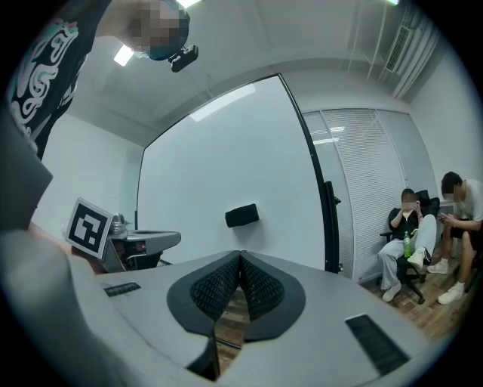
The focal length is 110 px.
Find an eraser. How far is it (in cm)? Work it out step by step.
Pixel: (242, 216)
Endpoints: (239, 207), (244, 225)
Apparent size = √((244 - 239)² + (225 - 207)²) = 19 px
True size ≈ 5.6 cm
Depth = focal length · true size / apparent size = 110 · 5.6 / 19 = 32.4 cm
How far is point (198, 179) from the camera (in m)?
0.47
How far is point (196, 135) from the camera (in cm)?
52.3
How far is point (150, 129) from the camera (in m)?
1.98
